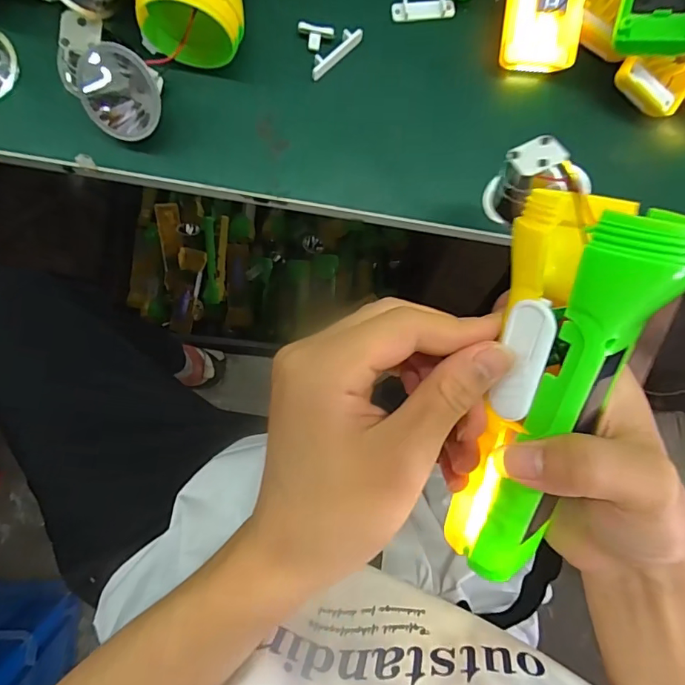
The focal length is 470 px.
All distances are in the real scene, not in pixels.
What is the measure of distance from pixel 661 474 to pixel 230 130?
0.264 metres

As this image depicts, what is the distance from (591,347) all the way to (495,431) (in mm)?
54

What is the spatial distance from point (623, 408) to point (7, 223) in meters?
1.178

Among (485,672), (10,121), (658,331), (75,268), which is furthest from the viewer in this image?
(75,268)

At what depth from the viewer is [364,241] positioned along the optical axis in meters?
0.985

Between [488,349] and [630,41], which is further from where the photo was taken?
[630,41]

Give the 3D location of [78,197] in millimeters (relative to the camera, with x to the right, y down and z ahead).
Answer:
(-564, -309, 996)

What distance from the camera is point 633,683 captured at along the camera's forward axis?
0.235 metres

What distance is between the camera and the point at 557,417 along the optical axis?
168mm

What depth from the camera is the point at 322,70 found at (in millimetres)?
266

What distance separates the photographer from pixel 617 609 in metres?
0.223

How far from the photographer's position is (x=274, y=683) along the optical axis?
21.4 cm

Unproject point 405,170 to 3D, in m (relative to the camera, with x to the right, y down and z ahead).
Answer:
(0.036, -0.100, 0.272)

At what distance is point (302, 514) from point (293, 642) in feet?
0.383

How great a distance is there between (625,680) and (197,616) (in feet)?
0.721

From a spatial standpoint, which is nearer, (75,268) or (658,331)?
(658,331)

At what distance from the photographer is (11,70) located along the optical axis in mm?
258

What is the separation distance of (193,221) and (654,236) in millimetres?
909

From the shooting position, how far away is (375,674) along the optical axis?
236 mm

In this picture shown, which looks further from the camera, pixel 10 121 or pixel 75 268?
pixel 75 268

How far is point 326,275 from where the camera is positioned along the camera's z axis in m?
0.943

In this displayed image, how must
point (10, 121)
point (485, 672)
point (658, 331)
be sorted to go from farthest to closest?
point (658, 331) → point (10, 121) → point (485, 672)

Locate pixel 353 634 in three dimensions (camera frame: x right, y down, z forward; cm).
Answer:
(0.6, 16.1, 25.8)
